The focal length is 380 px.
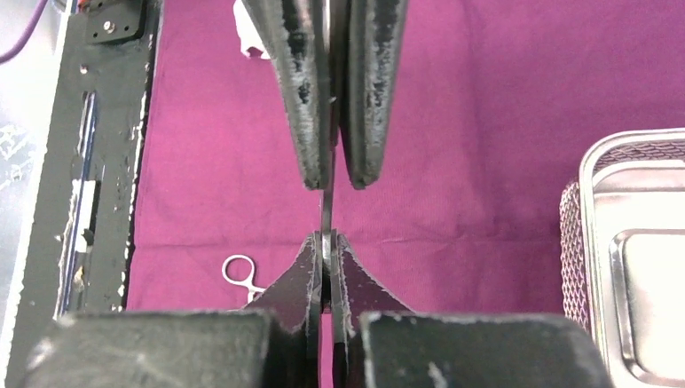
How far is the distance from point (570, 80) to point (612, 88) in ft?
0.095

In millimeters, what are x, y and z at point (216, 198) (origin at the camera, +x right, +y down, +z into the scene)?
(-111, 4, 334)

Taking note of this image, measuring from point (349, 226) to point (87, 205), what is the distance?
0.853 feet

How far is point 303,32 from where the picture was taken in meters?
0.058

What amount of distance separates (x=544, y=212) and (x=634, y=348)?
0.097 meters

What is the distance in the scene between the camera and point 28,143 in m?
0.398

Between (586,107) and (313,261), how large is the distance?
27.2 centimetres

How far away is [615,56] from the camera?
294mm

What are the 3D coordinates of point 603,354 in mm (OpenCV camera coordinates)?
(128, 79, 190)

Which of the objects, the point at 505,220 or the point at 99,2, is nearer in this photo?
the point at 505,220

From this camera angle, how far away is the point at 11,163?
39.6 cm

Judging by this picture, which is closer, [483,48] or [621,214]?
[621,214]

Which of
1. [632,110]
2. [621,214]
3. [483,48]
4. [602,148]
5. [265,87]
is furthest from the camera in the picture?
[265,87]

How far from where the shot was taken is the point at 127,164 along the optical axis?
366mm

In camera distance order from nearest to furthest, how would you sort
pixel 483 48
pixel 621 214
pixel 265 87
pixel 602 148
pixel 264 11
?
1. pixel 264 11
2. pixel 602 148
3. pixel 621 214
4. pixel 483 48
5. pixel 265 87

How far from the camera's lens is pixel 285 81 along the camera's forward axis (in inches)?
2.49

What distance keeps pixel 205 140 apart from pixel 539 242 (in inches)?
11.41

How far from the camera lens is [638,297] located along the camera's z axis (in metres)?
0.246

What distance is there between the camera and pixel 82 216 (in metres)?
0.360

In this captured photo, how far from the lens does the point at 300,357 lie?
4.8 centimetres

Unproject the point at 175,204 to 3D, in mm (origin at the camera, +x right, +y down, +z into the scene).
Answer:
(-151, 10, 342)

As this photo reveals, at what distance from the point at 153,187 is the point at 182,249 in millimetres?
68

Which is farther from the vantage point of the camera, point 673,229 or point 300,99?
point 673,229
